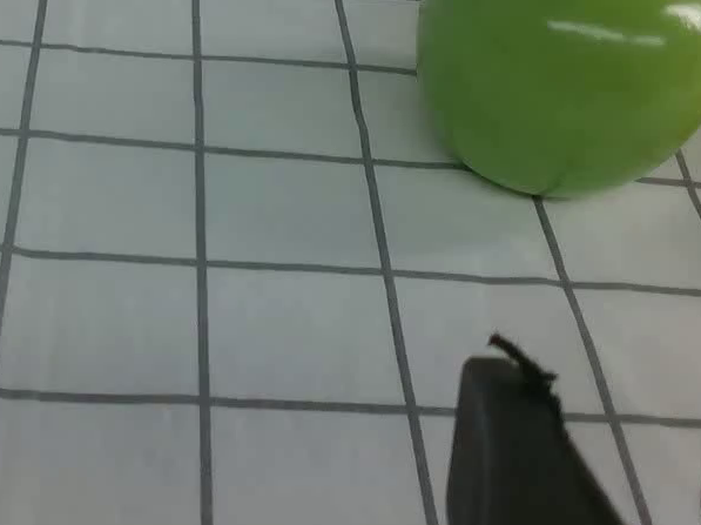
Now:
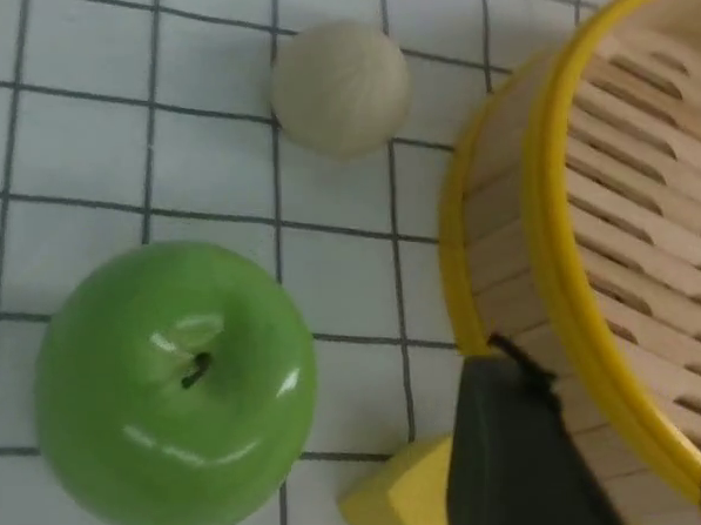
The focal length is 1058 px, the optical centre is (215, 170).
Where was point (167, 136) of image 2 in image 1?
out of view
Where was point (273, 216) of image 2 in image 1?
hidden
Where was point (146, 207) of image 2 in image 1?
hidden
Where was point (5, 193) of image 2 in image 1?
out of view
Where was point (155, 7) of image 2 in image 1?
out of view
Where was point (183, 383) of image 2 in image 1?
out of view
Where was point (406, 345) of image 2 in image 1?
out of view
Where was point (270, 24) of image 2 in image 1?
out of view
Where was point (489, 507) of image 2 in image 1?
on the gripper
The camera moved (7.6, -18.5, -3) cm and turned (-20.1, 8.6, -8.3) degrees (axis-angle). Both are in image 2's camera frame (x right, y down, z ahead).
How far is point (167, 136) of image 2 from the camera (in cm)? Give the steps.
Match in image 1: out of view, so can't triangulate
Estimated depth ≈ 37.7 cm
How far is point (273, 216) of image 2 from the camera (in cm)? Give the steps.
Match in image 1: hidden, so can't triangulate
Estimated depth ≈ 37.8 cm
